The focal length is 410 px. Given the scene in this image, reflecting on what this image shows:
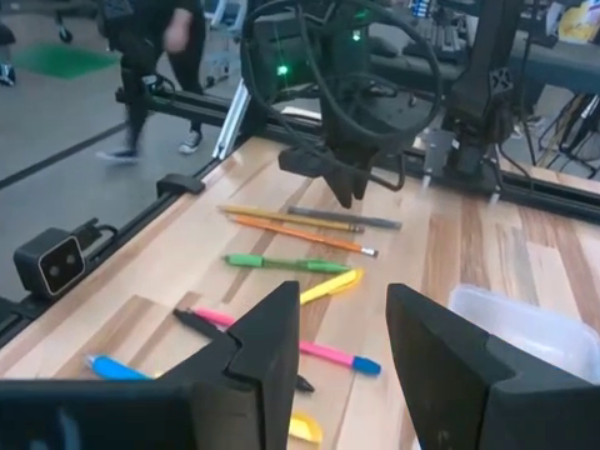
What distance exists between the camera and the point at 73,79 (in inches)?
127.50

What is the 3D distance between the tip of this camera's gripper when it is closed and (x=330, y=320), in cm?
29.2

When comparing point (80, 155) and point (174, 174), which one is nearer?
point (174, 174)

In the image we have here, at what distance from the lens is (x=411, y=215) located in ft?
1.858

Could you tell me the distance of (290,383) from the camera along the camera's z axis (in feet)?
0.292

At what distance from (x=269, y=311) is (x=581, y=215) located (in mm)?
688

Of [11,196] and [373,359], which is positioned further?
[11,196]

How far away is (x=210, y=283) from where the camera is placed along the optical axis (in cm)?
41.4

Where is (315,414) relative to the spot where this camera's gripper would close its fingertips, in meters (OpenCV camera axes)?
(0.000, 0.127, 0.203)

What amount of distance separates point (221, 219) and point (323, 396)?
25.9cm

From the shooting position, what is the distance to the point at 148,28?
681mm

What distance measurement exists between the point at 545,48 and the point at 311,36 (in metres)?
0.964

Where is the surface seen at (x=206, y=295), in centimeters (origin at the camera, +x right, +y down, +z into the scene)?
(-9.1, 6.9, 39.9)

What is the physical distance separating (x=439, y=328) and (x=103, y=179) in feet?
7.551

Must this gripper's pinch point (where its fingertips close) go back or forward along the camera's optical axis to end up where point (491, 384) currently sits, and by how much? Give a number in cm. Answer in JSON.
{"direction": "back", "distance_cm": 5.2}

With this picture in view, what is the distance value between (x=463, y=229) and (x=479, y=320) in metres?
0.178

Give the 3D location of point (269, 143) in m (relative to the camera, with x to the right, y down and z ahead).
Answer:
(-0.053, -0.141, 0.705)

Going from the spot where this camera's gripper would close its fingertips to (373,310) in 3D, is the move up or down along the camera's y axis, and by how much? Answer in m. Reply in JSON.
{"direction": "down", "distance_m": 0.067}

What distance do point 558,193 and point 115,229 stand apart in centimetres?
65.4

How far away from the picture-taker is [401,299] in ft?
0.306

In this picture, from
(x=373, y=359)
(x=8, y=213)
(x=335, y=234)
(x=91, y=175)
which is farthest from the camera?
(x=91, y=175)

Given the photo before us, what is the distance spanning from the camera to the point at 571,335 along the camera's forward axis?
369mm

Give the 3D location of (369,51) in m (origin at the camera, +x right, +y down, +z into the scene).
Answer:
(0.069, -0.171, 0.401)

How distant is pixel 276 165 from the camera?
25.07 inches

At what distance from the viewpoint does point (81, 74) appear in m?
3.342

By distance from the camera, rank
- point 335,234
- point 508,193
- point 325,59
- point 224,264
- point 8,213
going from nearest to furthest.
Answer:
1. point 325,59
2. point 224,264
3. point 335,234
4. point 508,193
5. point 8,213
